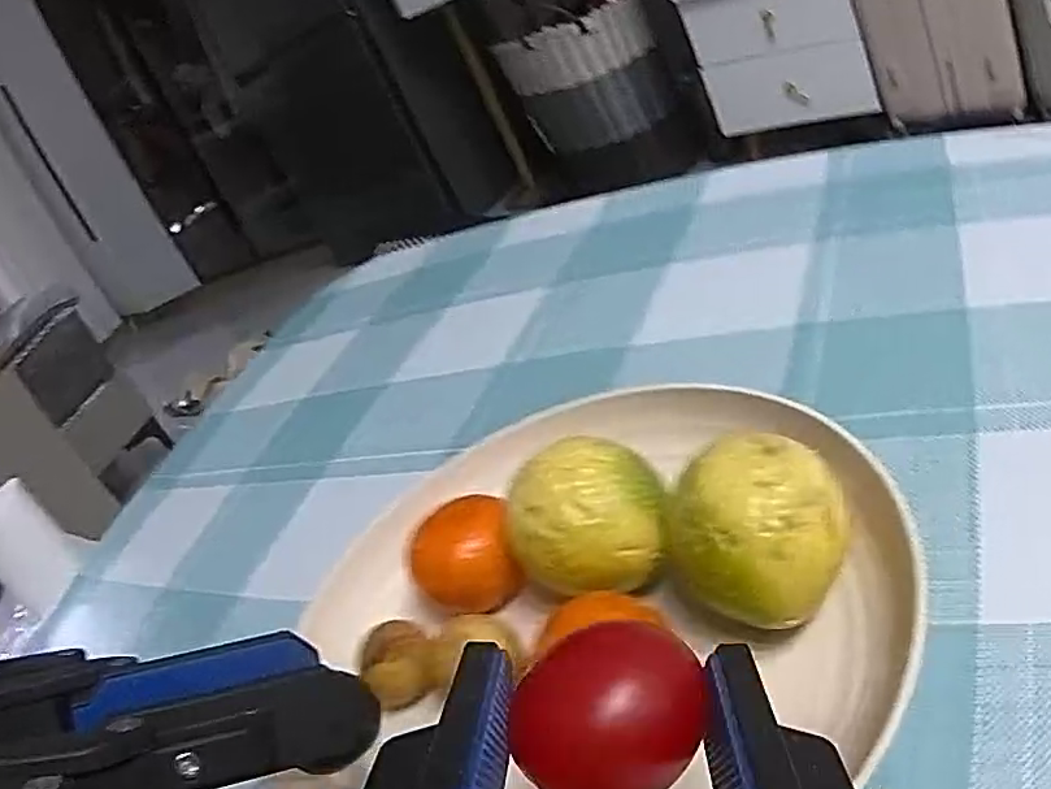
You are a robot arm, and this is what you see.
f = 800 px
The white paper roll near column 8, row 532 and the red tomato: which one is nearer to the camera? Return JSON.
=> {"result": "red tomato"}
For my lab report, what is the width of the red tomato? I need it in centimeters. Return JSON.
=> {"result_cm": 3.1}
